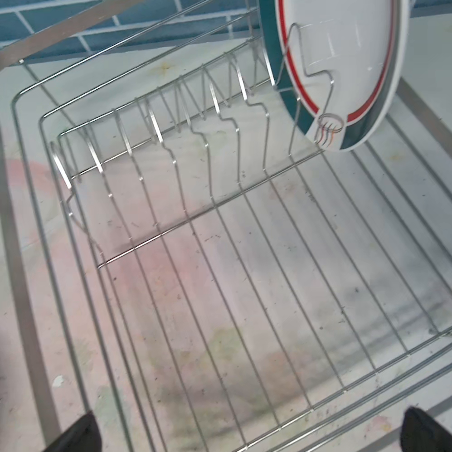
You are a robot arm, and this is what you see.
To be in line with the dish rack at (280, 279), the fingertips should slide 3.8 centimeters to the right.
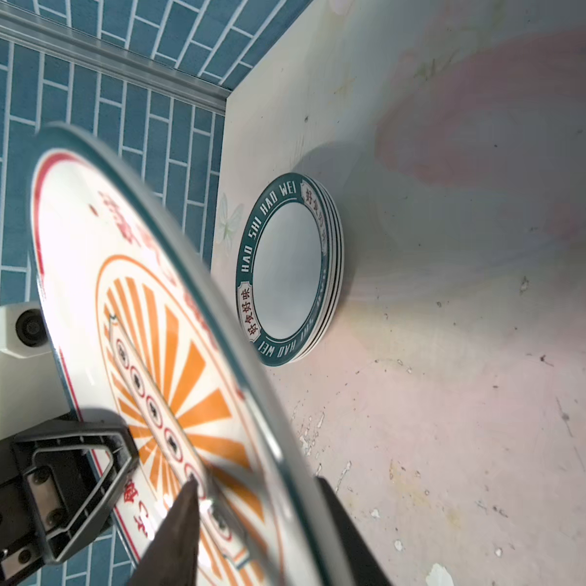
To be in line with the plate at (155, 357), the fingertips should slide 2.8 centimeters to the left.
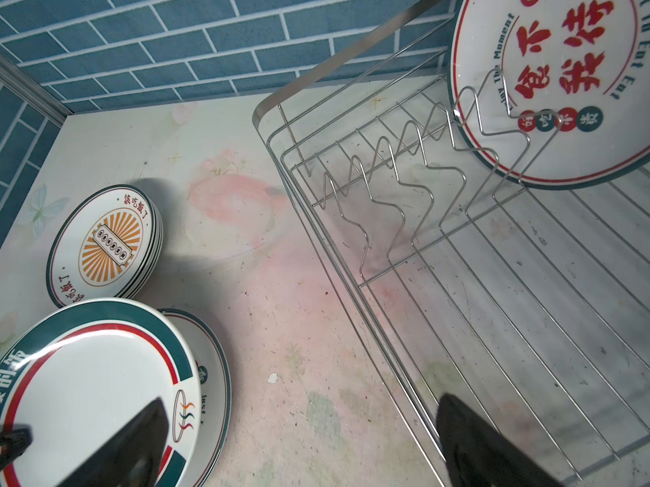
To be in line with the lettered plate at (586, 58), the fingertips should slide 22.4 centimeters to the right.
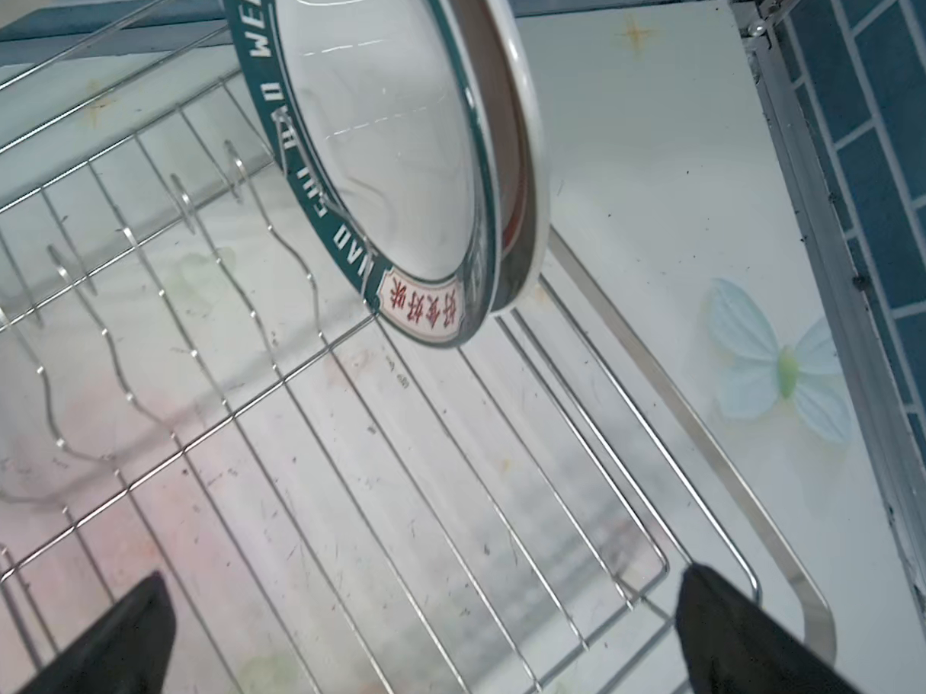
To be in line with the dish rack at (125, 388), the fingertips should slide 16.8 centimeters to the left.
